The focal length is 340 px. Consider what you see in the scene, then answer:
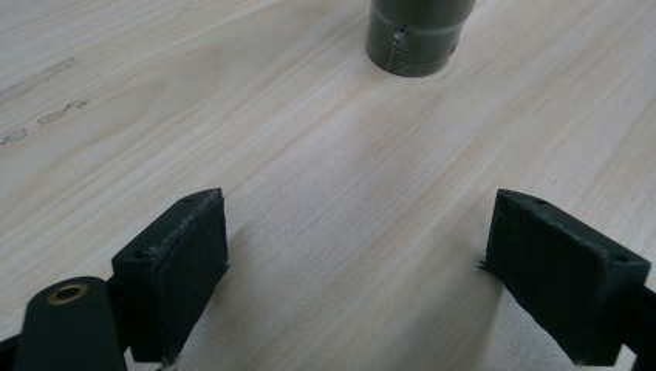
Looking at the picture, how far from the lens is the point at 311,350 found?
3.60 inches

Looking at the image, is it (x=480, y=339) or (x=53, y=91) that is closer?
(x=480, y=339)

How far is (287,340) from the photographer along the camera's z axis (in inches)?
3.64

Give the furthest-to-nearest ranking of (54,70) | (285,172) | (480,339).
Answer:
(54,70)
(285,172)
(480,339)

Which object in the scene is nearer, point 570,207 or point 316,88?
point 570,207

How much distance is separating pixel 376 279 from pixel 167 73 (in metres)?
0.12

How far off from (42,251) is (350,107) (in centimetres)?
11.4

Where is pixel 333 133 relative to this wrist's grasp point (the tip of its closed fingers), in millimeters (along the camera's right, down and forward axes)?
(-8, -26, 13)

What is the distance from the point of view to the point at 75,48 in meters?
0.15

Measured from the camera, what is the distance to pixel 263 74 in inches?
5.51

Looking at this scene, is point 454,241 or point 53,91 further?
point 53,91

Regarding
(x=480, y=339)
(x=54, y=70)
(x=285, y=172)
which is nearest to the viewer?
(x=480, y=339)

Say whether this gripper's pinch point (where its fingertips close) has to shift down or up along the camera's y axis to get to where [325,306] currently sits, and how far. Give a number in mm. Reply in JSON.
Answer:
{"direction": "down", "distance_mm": 29}

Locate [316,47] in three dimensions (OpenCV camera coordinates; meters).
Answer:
(-0.004, -0.061, 0.148)

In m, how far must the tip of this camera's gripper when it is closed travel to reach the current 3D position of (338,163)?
0.02

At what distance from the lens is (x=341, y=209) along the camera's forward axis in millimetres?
111

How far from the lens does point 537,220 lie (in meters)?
0.07

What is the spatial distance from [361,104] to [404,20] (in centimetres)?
3.3

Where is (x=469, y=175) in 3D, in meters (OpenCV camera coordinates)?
(0.051, -0.003, 0.118)

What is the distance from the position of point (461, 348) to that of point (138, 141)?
127 millimetres

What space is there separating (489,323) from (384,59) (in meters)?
0.10

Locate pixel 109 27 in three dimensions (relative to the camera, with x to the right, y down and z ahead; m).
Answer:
(-0.101, -0.073, 0.154)

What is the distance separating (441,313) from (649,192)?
0.289ft

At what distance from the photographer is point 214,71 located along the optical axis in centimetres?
14.1

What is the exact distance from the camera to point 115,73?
0.459 feet

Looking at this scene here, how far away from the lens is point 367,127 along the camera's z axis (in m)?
0.13

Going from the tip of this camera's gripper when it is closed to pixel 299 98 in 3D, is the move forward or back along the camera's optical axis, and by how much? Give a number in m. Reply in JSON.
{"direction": "forward", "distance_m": 0.022}
